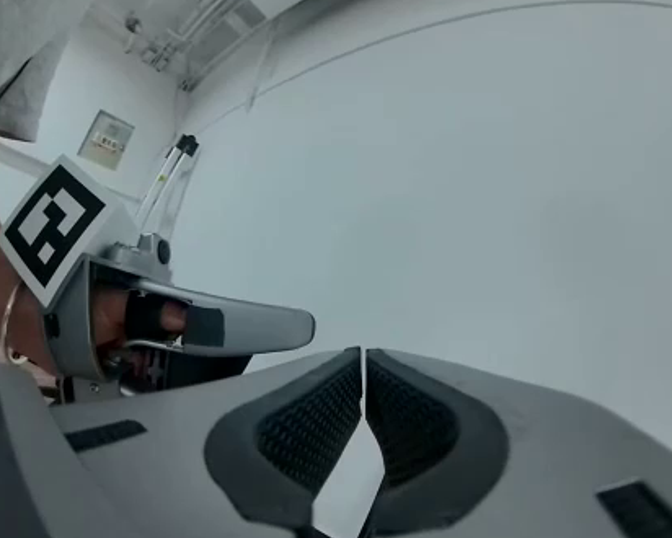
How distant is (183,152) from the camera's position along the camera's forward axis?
1543 mm

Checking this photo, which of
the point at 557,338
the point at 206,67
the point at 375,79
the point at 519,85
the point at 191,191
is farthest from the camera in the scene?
the point at 206,67

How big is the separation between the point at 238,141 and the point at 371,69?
0.876 metres

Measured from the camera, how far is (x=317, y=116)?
3.085ft

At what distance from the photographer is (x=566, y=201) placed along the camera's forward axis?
0.415 m

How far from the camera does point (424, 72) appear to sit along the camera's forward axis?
26.69 inches

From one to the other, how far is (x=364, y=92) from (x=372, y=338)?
0.905 metres

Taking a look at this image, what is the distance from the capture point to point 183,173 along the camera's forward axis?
1.693 metres

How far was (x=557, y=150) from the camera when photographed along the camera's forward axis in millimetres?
429

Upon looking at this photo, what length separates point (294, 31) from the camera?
4.418 ft

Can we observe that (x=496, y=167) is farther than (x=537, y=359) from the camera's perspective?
Yes

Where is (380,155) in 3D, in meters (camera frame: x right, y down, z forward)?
(0.143, -0.364, 0.727)

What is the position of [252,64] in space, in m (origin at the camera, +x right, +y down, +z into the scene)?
(-0.748, -1.649, 1.567)

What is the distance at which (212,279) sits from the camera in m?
1.131

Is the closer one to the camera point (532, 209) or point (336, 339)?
point (532, 209)

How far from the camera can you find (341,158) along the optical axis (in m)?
0.815

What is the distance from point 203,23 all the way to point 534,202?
9.478ft

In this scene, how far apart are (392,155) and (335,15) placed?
4.528 feet

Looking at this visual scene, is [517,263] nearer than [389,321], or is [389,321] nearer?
[517,263]

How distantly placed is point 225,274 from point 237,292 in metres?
0.132

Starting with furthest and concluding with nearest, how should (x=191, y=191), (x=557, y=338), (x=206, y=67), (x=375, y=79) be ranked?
(x=206, y=67)
(x=191, y=191)
(x=375, y=79)
(x=557, y=338)

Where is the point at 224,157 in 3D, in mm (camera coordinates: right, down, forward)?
(-703, -661, 1354)

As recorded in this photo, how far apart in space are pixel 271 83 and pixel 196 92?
1798 millimetres
